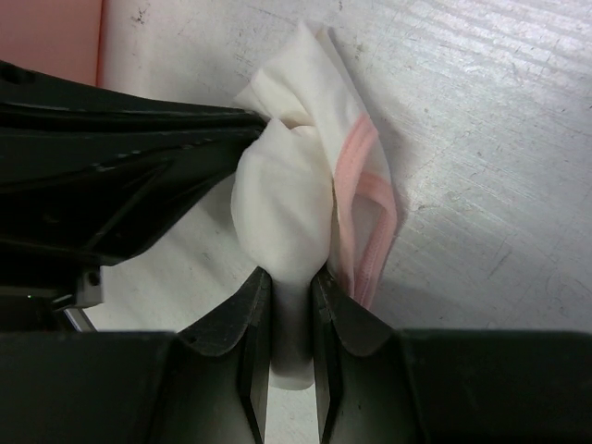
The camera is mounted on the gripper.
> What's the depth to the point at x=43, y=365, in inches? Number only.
1.3
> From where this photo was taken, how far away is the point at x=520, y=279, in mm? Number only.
104
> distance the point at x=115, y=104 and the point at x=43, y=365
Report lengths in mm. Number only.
108
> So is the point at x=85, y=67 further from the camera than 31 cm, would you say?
no
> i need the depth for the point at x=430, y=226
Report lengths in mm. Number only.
117
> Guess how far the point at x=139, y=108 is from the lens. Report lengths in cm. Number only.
12.2
